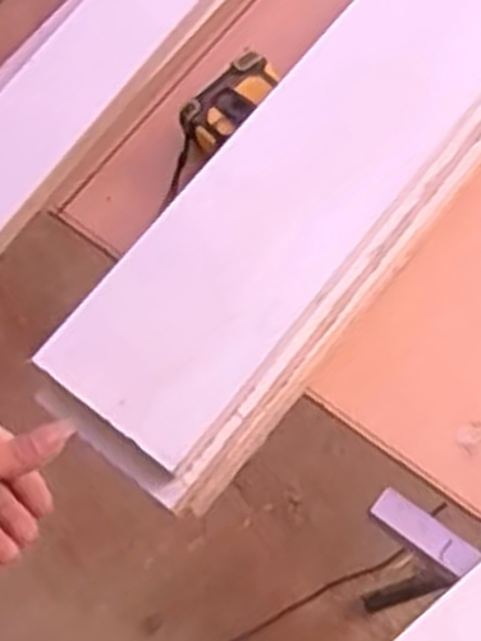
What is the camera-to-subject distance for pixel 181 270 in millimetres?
655

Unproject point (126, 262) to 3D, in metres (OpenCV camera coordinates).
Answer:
(-0.074, -0.039, 0.665)

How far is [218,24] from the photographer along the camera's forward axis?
0.803m

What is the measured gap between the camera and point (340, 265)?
2.115 ft

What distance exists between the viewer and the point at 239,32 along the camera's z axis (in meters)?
0.813

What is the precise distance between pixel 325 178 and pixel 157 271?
0.417 ft

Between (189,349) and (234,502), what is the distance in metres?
0.950

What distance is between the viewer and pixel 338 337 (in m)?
0.687

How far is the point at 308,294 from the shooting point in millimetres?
636

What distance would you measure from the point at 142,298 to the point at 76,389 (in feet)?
0.230

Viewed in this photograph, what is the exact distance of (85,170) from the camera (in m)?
0.774

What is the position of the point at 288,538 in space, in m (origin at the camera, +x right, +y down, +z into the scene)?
(0.074, 0.322, 1.509)

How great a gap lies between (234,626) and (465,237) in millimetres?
881

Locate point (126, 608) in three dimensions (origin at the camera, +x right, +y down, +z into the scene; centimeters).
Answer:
(-15.6, 40.1, 145.6)

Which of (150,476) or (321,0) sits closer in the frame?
(150,476)

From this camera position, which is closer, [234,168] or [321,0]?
[234,168]

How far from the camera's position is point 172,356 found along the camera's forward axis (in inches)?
24.94

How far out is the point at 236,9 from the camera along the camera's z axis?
808 millimetres

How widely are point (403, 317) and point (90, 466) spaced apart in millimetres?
950

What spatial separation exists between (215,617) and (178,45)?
0.909 meters
